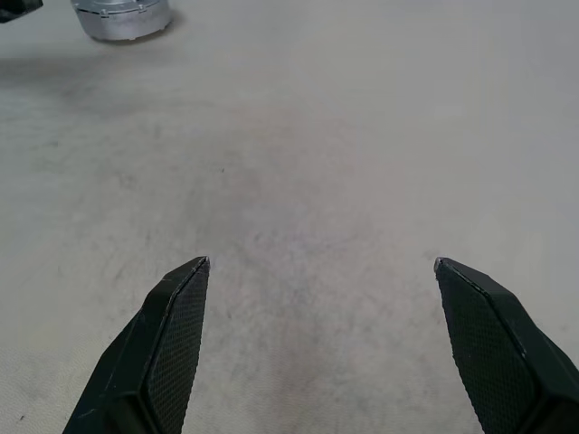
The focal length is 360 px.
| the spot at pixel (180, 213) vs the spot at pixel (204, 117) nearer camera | the spot at pixel (180, 213) |
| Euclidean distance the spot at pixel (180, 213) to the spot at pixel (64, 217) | 72 millimeters |
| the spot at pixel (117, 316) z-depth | 172 millimeters |
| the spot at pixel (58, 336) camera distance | 166 millimeters |
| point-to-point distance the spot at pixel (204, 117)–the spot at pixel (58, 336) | 185 millimeters |
